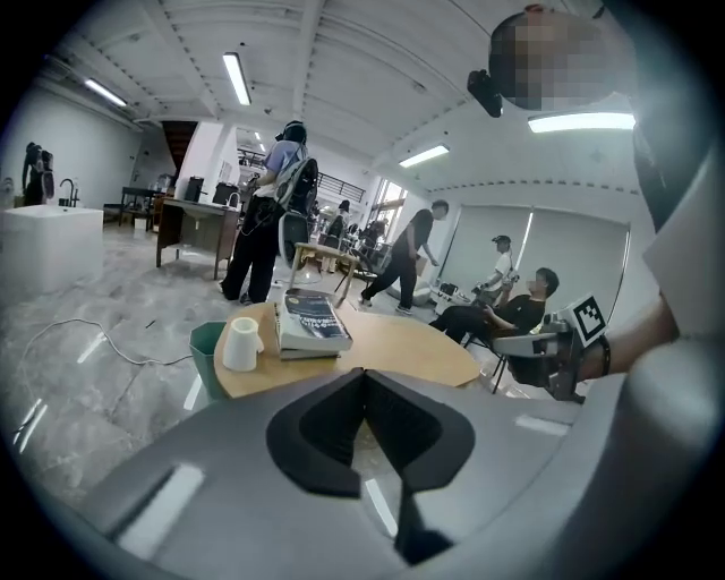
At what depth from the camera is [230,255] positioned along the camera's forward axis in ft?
6.148

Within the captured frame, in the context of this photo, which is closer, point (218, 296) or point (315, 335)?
point (315, 335)

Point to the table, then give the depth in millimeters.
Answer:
(397, 346), 640 millimeters

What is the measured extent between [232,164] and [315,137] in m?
3.899

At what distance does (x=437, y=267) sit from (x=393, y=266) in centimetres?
251.5

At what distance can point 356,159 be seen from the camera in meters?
3.604

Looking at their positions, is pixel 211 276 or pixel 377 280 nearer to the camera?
pixel 211 276

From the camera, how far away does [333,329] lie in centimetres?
46.0

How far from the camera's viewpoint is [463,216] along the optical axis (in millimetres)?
3749

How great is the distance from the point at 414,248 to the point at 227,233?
2213mm

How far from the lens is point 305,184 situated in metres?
1.205

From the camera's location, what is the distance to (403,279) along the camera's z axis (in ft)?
7.646

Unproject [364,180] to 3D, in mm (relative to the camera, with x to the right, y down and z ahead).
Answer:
(108, -4368, 6348)

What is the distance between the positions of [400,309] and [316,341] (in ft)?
7.538

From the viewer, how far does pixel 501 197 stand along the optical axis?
275.6 cm

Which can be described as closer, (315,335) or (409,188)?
(315,335)

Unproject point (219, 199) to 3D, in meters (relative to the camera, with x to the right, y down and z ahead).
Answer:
(-3.358, -2.058, 3.078)

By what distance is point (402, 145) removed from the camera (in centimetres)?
271.2
